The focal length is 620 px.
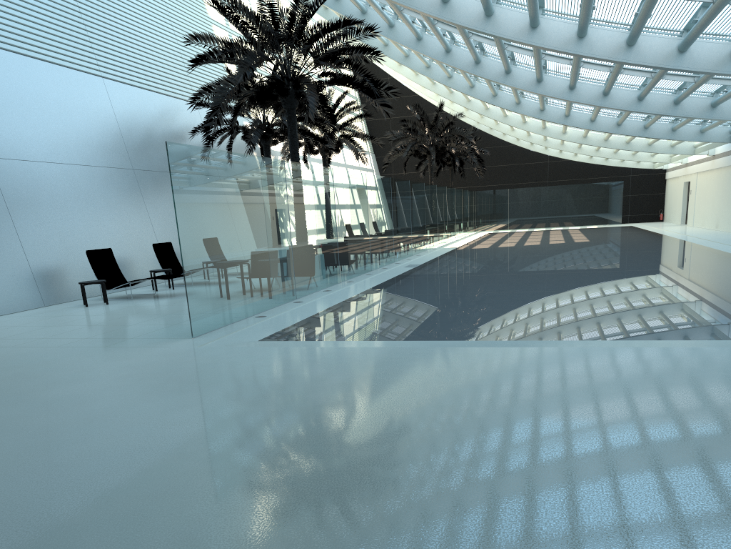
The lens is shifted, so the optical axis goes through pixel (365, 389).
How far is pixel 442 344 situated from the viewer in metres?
7.69

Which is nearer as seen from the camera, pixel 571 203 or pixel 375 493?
pixel 375 493

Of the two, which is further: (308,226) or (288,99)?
(288,99)

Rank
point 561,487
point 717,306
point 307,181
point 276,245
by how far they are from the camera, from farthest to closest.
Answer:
1. point 307,181
2. point 276,245
3. point 717,306
4. point 561,487

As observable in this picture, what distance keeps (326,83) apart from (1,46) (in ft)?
24.4

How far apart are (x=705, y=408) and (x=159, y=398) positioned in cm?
469

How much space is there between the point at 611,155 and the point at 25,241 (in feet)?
101

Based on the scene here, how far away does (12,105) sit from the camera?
559 inches

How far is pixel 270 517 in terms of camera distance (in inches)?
134

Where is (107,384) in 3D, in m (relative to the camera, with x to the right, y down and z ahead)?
(-2.73, -0.07, 6.58)

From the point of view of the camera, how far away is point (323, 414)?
512cm

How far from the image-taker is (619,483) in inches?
140

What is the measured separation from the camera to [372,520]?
3.30 meters

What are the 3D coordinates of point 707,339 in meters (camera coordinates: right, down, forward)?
(3.91, -0.58, 7.12)

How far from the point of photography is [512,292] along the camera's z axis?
12.0 metres

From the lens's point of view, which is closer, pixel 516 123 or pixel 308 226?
pixel 308 226

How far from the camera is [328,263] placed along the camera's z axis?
14.3 m

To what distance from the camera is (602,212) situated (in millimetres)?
39950

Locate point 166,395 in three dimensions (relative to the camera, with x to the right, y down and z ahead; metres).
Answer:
(-1.91, 0.05, 5.99)

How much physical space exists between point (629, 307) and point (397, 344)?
4094 mm

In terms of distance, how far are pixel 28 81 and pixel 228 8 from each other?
549cm

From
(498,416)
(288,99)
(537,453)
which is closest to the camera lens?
(537,453)

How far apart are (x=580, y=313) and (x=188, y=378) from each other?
5.85 meters
